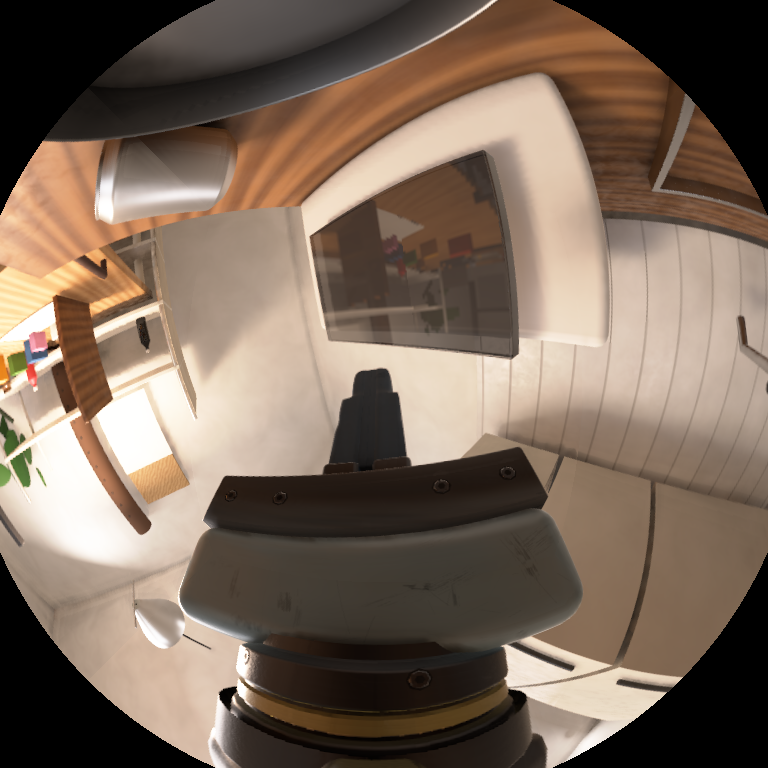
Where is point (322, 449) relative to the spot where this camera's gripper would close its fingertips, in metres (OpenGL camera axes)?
(-0.635, -0.678, -2.363)

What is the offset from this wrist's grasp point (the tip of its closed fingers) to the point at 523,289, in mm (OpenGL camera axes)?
(126, 85, -32)

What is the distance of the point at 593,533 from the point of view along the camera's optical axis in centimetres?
41.1

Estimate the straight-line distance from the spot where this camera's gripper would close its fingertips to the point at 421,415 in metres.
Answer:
1.345

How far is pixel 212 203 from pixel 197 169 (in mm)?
46

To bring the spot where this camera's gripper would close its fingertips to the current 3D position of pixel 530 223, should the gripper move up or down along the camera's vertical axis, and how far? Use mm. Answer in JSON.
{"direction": "up", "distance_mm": 136}

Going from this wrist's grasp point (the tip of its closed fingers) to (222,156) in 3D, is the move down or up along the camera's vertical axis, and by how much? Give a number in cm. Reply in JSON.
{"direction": "up", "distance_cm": 19.5}

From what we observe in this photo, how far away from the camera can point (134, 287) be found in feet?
2.307

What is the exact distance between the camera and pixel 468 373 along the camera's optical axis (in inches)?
44.01

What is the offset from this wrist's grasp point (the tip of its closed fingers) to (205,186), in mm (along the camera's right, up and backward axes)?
(-147, 171, 25)

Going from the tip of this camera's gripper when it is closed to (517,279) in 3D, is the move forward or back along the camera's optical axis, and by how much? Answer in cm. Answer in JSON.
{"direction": "forward", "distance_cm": 3.2}

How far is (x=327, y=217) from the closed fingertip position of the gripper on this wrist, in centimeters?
34.1

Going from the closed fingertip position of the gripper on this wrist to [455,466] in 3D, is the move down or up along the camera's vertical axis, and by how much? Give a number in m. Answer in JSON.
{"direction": "down", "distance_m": 0.019}

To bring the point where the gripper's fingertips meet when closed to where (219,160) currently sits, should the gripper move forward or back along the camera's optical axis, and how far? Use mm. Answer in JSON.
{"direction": "back", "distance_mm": 35}

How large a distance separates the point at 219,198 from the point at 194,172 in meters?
0.046

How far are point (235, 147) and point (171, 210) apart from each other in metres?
0.080

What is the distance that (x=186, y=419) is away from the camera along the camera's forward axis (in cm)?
157.2

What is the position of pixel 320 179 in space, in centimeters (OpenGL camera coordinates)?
(-10.4, 33.4, -30.9)

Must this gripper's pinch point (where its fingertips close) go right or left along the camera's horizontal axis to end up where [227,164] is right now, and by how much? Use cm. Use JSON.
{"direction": "left", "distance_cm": 12.9}

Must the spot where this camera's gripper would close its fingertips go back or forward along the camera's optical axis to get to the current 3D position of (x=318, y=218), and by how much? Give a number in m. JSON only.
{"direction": "forward", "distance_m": 0.204}
